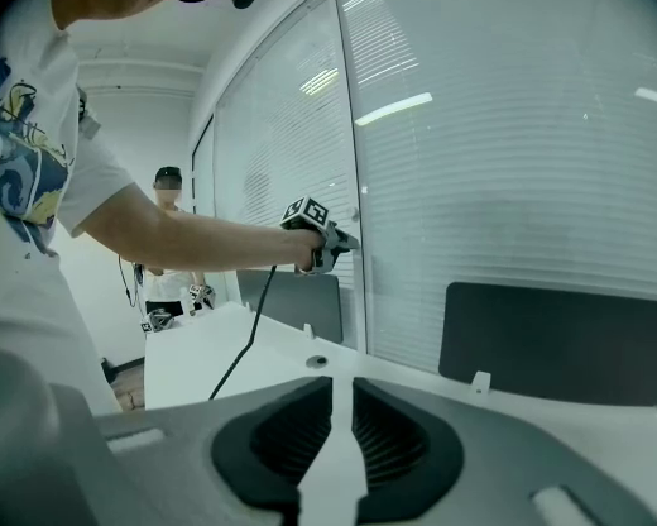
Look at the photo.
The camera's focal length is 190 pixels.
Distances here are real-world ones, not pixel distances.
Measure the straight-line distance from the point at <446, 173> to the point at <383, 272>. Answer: ~27.5 centimeters.
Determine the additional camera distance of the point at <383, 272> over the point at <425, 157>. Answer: ~10.4 centimeters.
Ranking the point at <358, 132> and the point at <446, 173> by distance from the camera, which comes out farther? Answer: The point at <358, 132>.
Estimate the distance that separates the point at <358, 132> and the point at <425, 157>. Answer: ~20.7 centimeters.
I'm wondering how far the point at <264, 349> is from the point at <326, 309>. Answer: ~26.5 centimeters.
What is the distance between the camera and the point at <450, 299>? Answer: ~33.6 centimeters.
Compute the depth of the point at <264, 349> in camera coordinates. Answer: ~60.7 centimeters.
